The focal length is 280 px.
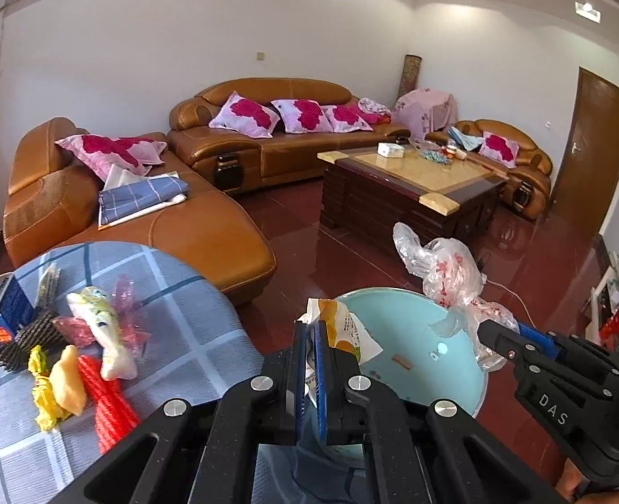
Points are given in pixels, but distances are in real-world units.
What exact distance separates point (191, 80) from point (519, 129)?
3841mm

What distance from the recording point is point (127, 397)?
7.71 inches

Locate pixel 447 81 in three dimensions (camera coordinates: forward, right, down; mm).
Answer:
(3198, 2052, -2560)

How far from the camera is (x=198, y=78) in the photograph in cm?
203.9

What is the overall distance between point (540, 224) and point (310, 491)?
3.14 m

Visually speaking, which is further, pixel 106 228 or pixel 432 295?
pixel 106 228

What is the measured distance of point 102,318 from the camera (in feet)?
0.62

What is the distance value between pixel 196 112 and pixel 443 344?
2.28 m

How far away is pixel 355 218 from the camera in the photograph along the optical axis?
1477 millimetres

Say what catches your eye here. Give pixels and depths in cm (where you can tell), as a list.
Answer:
- tabletop (201, 325): 27.4 cm
- flat juice pouch (345, 330)
- brown leather sofa (219, 235): 86.1 cm
- yellow wrapper (43, 393)
- coffee table (403, 176): 127.0 cm
- black foam net (29, 339)

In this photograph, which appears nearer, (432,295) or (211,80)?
(432,295)

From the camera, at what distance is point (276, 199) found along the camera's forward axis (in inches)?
77.58

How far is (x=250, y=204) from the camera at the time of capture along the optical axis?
6.146 ft

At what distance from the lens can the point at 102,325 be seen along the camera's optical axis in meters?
0.18

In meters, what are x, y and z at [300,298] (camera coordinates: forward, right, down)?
(1.199, -0.041, 0.200)

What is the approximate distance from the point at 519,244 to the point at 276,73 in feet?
9.20

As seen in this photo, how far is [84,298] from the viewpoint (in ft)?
0.66
